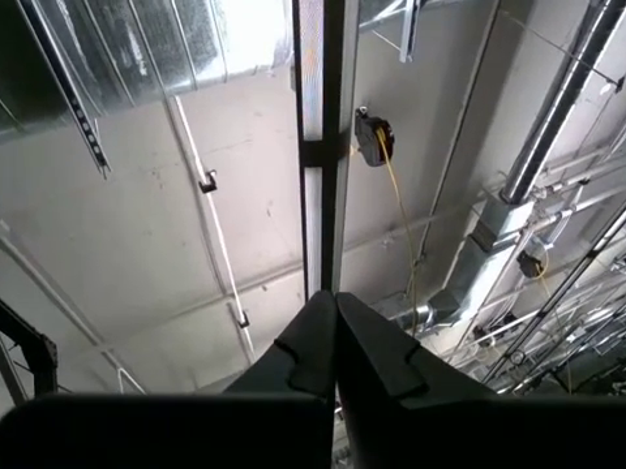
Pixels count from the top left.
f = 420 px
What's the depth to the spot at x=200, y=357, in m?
3.18

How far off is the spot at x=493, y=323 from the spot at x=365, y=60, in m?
3.98

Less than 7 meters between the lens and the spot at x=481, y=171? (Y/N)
Y

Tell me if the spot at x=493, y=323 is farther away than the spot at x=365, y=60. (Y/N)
Y

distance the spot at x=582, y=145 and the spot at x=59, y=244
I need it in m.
3.56

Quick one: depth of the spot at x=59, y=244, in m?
2.01

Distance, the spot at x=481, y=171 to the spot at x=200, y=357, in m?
2.51

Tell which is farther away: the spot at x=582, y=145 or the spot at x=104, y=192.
spot at x=582, y=145

